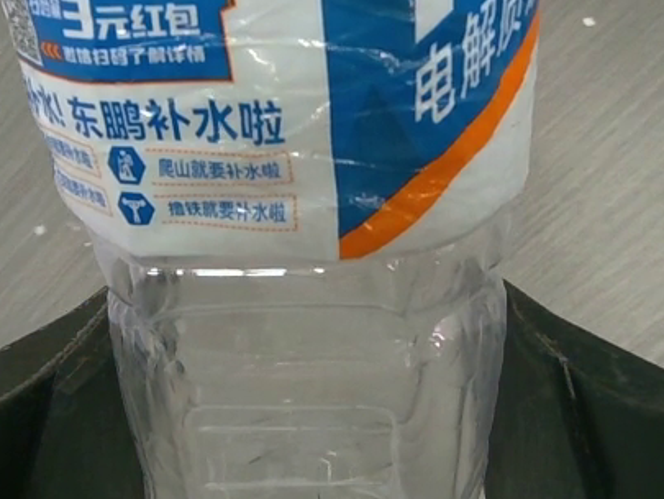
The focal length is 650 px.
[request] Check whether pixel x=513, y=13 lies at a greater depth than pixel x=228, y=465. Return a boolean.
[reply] false
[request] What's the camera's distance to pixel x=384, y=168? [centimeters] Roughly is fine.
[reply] 7 centimeters
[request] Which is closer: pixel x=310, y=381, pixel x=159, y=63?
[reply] pixel x=159, y=63
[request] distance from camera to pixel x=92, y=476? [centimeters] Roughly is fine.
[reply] 10 centimeters
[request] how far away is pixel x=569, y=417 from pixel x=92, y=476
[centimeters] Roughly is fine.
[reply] 7 centimeters
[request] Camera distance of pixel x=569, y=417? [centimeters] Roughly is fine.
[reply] 8 centimeters
